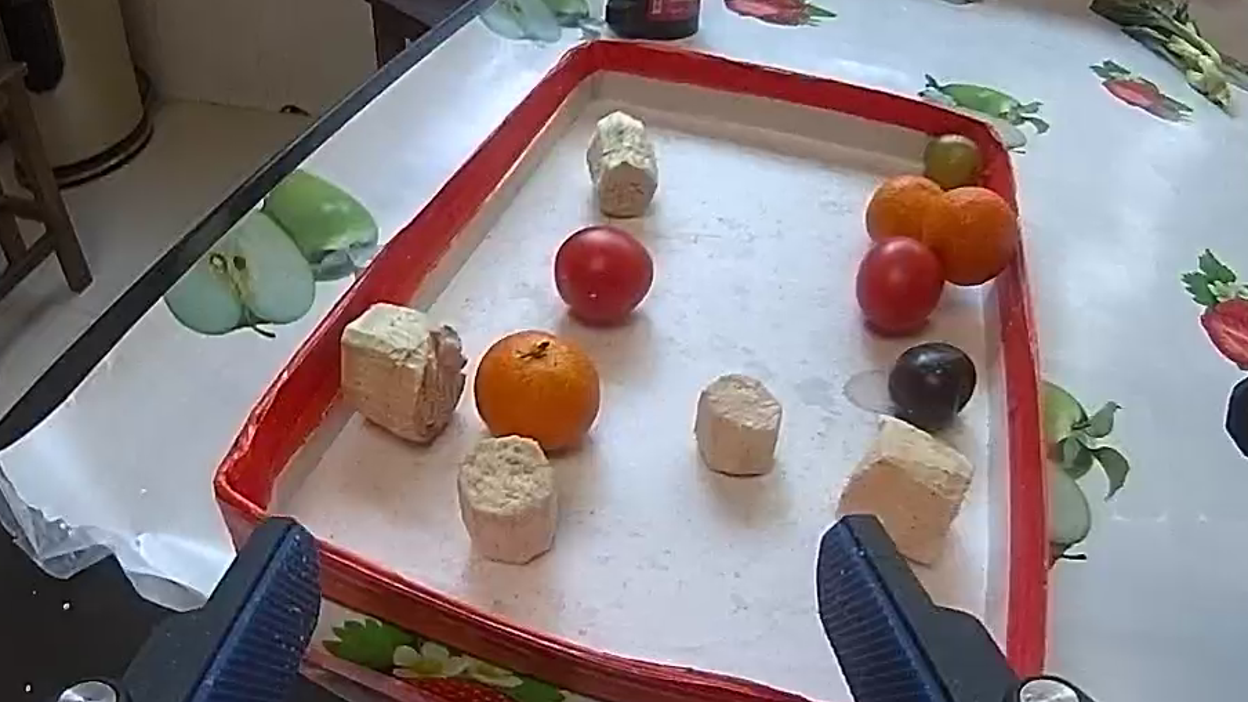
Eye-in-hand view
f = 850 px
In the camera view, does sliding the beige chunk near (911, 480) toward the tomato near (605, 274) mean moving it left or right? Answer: left
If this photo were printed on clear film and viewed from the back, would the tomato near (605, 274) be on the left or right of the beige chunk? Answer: right
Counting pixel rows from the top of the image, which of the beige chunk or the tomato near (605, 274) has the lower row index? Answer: the tomato
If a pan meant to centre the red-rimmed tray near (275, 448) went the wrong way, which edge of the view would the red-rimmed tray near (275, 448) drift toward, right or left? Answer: left
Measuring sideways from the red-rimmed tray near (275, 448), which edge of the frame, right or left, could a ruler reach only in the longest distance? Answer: right
